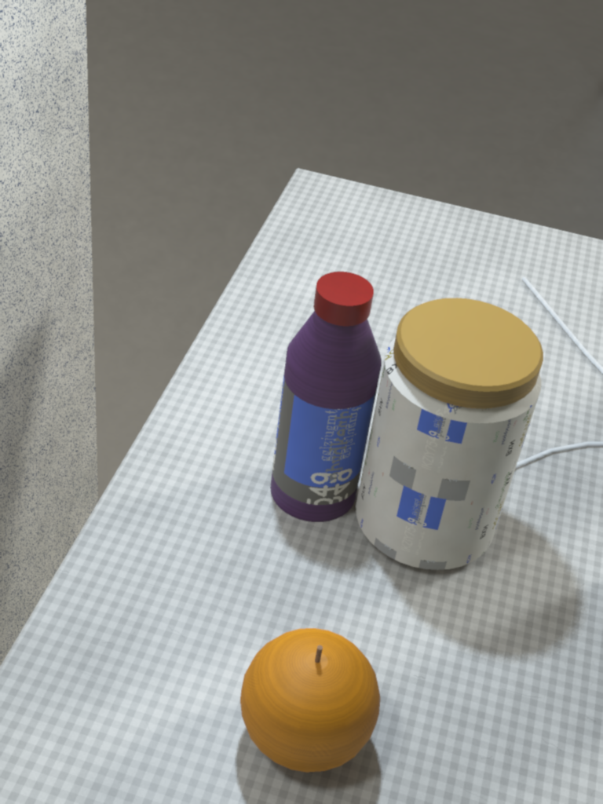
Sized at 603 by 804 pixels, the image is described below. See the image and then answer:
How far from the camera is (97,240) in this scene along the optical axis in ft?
7.746

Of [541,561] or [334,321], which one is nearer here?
[334,321]

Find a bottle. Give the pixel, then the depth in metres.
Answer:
(327, 403), 0.593 metres

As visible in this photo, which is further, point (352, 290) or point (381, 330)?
point (381, 330)

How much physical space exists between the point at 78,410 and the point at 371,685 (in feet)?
2.382

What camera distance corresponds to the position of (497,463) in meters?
0.581

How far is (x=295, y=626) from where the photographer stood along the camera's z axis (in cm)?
59.7

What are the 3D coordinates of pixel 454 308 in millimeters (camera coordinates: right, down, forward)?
(81, -49, 591)

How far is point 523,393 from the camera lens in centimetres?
55.9

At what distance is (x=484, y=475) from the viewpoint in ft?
1.912

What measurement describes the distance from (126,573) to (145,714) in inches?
3.51

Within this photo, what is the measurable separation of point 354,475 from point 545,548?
12.2 cm

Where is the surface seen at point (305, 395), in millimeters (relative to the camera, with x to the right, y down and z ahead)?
(2, -4, 595)

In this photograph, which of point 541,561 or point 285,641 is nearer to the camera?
point 285,641

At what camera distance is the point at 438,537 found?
611 mm

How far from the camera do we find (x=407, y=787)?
1.748 ft

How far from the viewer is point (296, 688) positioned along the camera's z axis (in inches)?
19.68

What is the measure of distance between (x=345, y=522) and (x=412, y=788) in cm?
17.0
